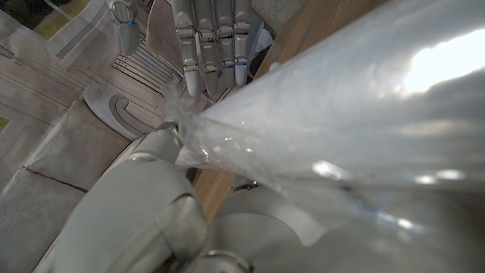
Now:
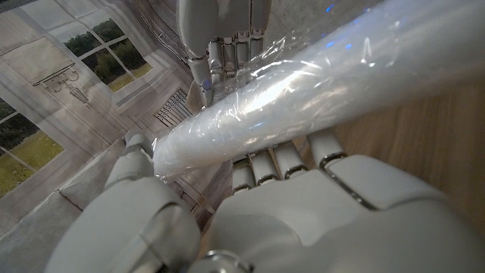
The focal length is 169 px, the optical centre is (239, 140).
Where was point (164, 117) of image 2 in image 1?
[124, 66]
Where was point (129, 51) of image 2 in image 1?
out of view
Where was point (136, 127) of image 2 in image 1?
[93, 82]
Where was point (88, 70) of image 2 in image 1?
out of view
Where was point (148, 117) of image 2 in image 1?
[104, 69]
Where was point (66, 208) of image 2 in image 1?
[42, 183]
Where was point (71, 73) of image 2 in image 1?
out of view
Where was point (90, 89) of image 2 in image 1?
[11, 38]
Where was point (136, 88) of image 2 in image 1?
[76, 31]
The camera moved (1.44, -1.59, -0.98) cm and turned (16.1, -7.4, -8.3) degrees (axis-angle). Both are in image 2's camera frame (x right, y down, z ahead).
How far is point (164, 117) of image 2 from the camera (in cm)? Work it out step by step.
In image 1: (124, 66)
Lens distortion: small, but non-square pixels can throw off triangulation
Depth by eye ≈ 60.4 cm
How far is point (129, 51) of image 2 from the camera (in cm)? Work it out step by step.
In image 1: out of view, so can't triangulate
Depth by eye ≈ 60.0 cm
